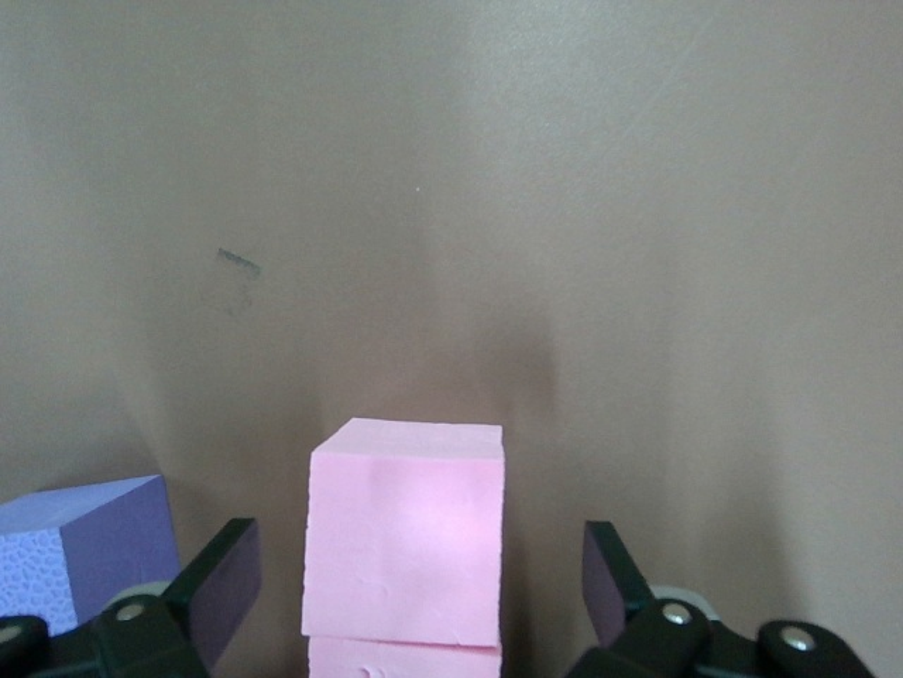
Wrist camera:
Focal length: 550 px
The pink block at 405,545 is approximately 2 in in width.
